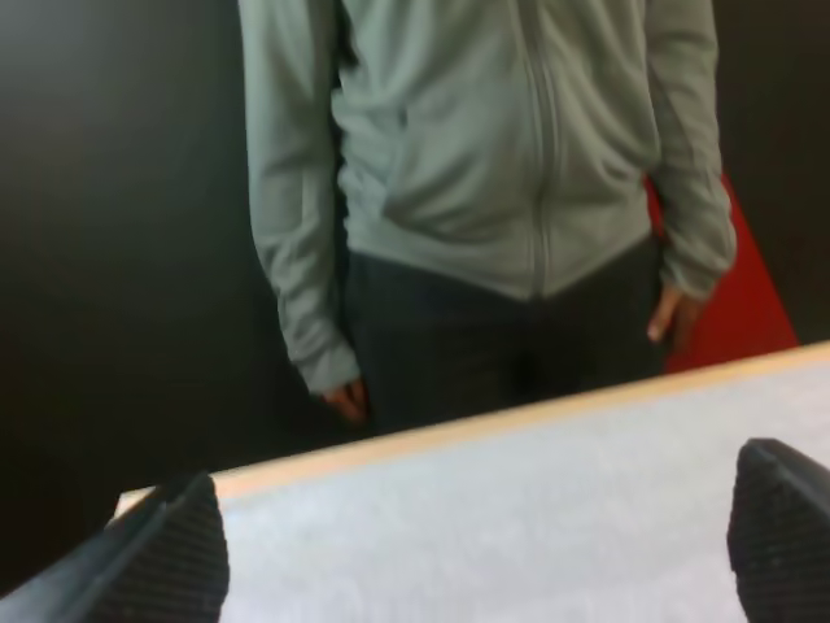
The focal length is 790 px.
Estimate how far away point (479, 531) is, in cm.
61.8
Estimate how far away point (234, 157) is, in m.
1.01
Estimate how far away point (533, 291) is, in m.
0.89
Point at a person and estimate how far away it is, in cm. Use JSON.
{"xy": [493, 155], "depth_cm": 76.3}
